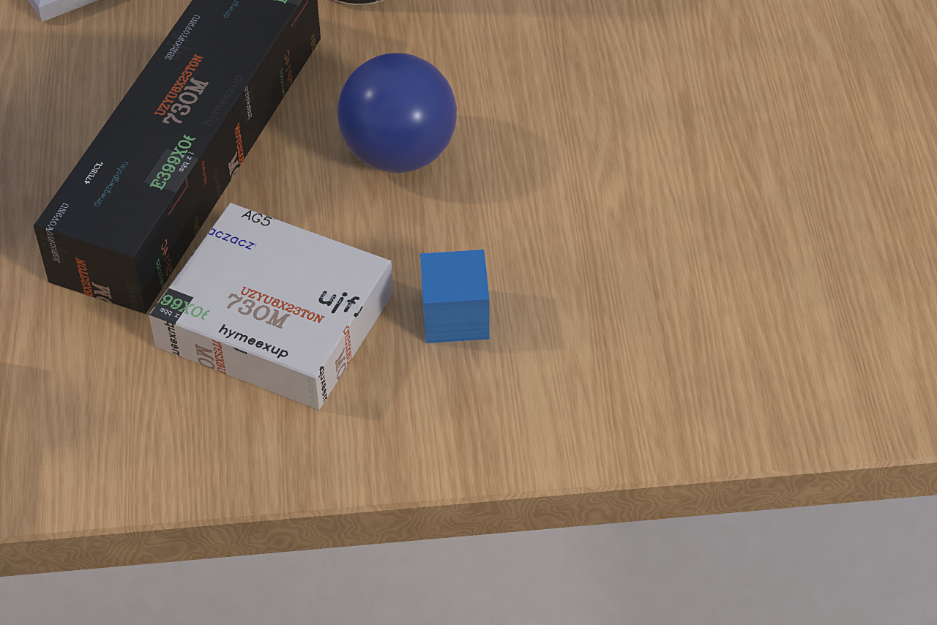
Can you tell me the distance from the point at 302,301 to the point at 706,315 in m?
0.183

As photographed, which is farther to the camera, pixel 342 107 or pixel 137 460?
pixel 342 107

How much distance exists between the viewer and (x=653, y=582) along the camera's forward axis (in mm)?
1931

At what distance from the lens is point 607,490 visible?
86.6 centimetres

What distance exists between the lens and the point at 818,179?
0.973 m

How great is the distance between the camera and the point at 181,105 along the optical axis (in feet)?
3.114

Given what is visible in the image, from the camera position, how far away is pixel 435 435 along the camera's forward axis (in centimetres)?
88.2

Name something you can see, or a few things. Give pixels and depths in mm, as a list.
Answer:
- ball (397, 113): 935 mm

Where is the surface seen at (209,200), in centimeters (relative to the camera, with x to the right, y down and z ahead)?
(-12.2, -5.3, 95.7)

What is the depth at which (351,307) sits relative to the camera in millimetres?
895

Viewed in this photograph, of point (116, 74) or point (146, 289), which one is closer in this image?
point (146, 289)

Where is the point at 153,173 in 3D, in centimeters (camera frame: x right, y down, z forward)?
(-14.3, -6.3, 92.3)

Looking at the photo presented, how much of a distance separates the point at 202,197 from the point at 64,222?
0.234 feet

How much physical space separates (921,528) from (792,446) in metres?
1.140

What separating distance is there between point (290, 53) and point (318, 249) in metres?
0.132

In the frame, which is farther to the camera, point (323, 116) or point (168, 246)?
point (323, 116)

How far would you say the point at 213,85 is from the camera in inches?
37.69

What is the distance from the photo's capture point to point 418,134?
940 millimetres
